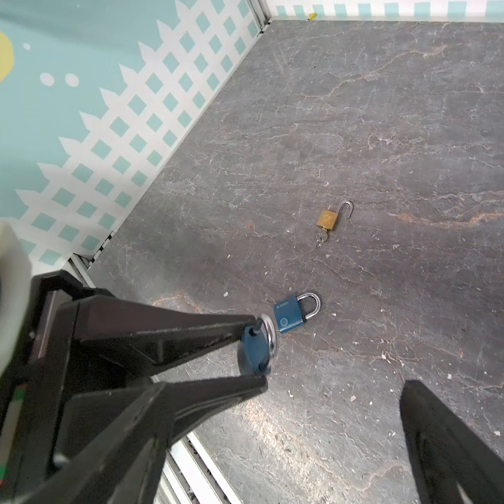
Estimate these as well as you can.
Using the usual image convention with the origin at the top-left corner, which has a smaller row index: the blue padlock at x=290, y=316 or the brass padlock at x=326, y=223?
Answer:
the brass padlock
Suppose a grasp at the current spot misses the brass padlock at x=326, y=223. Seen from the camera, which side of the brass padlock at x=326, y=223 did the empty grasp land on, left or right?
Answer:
left
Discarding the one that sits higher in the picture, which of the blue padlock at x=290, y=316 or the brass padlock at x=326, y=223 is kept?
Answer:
the blue padlock
